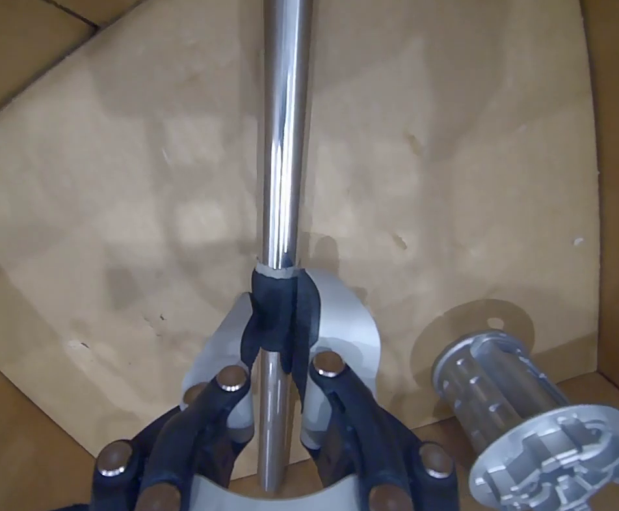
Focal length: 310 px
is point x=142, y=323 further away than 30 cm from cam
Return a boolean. False
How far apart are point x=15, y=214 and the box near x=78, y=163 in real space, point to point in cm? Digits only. 3.8
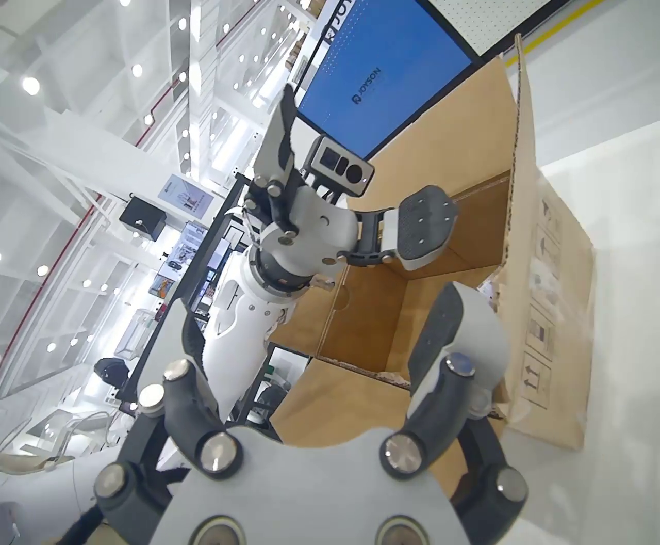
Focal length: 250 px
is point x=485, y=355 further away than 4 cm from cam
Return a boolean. True
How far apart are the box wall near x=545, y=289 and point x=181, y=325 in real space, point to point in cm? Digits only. 25.9
